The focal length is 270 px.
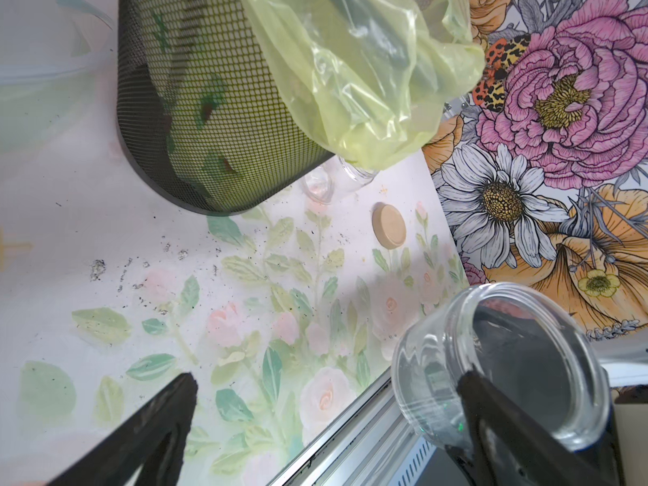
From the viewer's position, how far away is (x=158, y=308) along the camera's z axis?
26.7 centimetres

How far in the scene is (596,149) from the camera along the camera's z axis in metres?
0.548

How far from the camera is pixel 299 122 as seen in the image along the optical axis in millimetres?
136

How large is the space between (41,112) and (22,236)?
4.32 inches

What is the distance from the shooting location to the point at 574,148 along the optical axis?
1.874 feet

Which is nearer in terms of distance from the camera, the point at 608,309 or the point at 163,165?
the point at 163,165

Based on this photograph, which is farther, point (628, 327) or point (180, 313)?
point (628, 327)

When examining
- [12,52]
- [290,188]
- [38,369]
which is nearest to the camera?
[38,369]

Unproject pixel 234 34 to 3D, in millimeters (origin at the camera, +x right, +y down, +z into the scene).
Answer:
(-45, -98, 135)

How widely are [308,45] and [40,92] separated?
0.294 meters

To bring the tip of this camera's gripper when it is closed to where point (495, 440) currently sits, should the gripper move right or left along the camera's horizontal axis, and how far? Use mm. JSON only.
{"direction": "right", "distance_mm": 49}

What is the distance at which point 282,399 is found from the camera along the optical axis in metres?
0.322

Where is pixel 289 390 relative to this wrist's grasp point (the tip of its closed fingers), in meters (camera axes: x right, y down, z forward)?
(-0.043, 0.116, 0.234)

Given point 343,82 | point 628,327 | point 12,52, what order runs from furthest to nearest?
point 628,327, point 12,52, point 343,82

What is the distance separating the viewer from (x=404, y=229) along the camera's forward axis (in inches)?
21.60

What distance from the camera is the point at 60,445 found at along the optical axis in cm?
20.8

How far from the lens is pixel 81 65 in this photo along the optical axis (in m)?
0.279

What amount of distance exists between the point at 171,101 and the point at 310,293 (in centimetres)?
26.5

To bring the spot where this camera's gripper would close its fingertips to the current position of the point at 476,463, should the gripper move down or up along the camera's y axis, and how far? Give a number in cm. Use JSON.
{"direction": "down", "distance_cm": 2.0}

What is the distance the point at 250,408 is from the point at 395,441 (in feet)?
0.822

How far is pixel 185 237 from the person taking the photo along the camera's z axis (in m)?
0.299

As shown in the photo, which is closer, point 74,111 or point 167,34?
point 167,34

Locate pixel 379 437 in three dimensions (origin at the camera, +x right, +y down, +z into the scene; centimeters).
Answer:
(8.1, 26.2, 39.9)

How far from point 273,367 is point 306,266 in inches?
5.07

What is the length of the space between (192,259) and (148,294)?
0.050 metres

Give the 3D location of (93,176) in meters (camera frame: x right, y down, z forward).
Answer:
(-0.216, -0.058, 0.261)

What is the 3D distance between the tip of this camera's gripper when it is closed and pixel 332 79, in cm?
11.5
